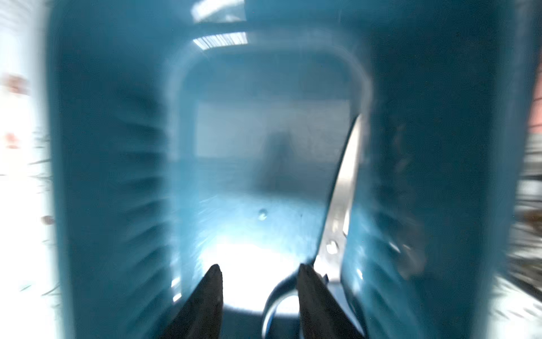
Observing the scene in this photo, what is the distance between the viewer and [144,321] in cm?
11.8

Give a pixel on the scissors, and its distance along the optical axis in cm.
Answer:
(340, 191), 12.4 cm

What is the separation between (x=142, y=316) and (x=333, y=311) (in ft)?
0.389

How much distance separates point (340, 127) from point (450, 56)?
5.5cm

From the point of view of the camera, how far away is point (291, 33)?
0.377 feet

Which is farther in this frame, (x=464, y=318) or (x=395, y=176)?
(x=395, y=176)

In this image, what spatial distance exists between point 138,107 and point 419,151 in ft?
0.491

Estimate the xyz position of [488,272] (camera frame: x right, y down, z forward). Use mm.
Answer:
(75, 33, 63)

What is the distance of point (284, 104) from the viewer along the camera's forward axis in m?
0.121

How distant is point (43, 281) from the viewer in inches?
6.15

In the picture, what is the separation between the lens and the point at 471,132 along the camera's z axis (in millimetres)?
68

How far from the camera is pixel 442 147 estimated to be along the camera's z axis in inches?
3.13

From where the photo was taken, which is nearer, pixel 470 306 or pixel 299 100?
pixel 470 306

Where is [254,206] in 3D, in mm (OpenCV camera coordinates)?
(-6, 25, 129)

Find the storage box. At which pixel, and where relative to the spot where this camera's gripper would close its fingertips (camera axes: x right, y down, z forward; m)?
[102,176], offset (-0.077, -0.046, -0.005)

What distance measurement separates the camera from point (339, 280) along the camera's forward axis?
0.128 metres

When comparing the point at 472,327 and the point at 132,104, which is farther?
the point at 132,104

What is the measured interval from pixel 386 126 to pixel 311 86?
0.050m

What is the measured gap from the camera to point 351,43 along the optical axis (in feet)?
0.356
